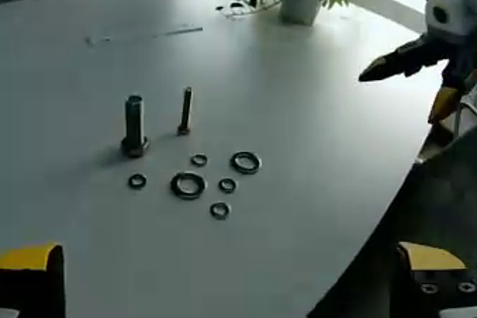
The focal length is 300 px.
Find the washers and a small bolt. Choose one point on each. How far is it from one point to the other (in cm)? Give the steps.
Washers: pixel (187, 187), depth: about 28.8 cm
Small bolt: pixel (185, 110), depth: about 36.0 cm
Difference in the image plane: about 7.9 cm
Depth difference = 36.0 - 28.8 = 7.2 cm
Distance = sqrt(difference in the image plane^2 + depth difference^2) = sqrt(7.9^2 + 7.2^2) = 10.7 cm
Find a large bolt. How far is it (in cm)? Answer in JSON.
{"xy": [134, 125], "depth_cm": 30.5}
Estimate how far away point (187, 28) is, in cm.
65.8
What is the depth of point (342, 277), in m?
0.23
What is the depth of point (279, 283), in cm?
21.9
